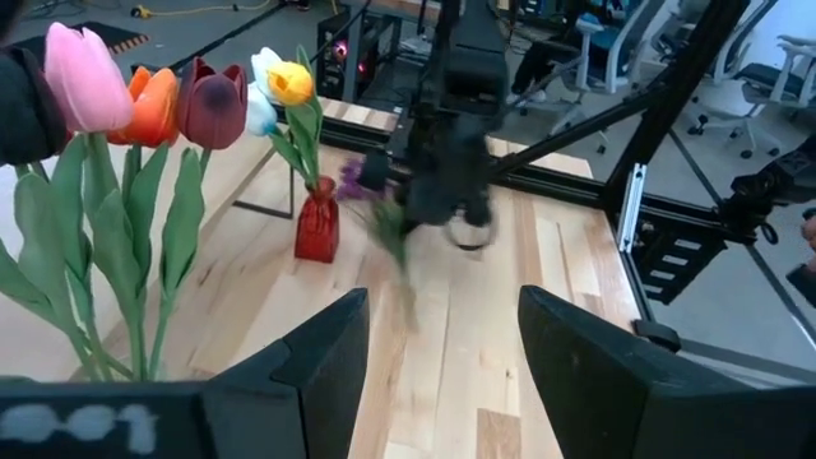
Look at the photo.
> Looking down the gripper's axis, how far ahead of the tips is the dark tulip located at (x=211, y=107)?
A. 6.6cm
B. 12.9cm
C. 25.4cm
B
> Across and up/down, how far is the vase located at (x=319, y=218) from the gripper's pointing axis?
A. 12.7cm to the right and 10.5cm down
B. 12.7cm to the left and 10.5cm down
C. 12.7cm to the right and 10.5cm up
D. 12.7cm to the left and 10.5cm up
B
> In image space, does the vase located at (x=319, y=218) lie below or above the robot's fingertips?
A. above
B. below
A
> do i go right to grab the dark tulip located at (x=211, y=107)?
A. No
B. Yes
A
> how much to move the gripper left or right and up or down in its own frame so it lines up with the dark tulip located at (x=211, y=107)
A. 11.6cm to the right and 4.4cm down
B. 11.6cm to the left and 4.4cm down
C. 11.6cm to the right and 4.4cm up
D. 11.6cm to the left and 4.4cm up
D
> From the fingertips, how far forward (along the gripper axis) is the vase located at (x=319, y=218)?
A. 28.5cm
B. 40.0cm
B
